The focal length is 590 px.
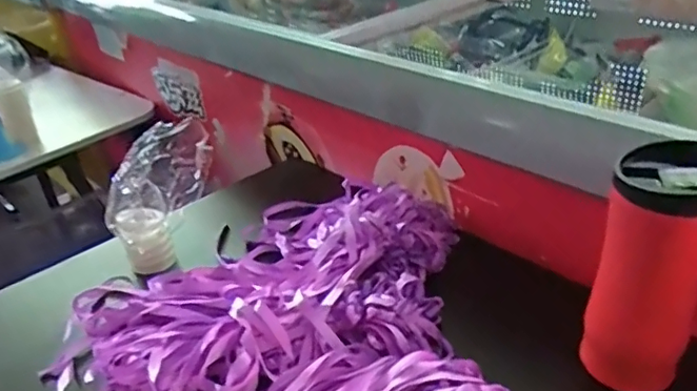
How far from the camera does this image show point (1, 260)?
107.7 cm

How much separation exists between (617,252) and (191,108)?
0.901m

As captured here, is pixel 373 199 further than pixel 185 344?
Yes

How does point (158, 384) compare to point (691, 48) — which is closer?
point (158, 384)

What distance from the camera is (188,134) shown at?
598mm

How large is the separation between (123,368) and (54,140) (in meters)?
1.528

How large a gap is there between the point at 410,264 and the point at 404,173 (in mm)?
157

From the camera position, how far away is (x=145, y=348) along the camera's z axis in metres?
0.508

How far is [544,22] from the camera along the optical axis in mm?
1300

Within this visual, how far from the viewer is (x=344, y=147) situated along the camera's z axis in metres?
0.827

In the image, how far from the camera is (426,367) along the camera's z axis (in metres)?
0.456

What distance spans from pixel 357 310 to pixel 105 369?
0.723ft

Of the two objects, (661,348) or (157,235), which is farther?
(157,235)

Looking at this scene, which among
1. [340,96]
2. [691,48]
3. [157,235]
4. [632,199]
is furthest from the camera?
[340,96]

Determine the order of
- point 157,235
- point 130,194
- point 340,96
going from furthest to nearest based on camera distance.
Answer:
point 340,96, point 157,235, point 130,194

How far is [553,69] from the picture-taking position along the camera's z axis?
111.2 cm

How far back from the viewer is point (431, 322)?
537mm

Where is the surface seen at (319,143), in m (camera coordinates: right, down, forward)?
(-0.043, -0.077, 0.866)

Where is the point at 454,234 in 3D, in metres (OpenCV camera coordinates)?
(0.120, 0.045, 0.665)

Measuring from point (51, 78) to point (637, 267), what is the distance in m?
1.586

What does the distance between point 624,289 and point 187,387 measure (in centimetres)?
35.3

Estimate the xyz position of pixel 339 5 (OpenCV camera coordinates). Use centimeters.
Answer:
(-2.8, -58.5, 181.3)

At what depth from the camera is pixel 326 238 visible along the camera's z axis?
0.611 metres
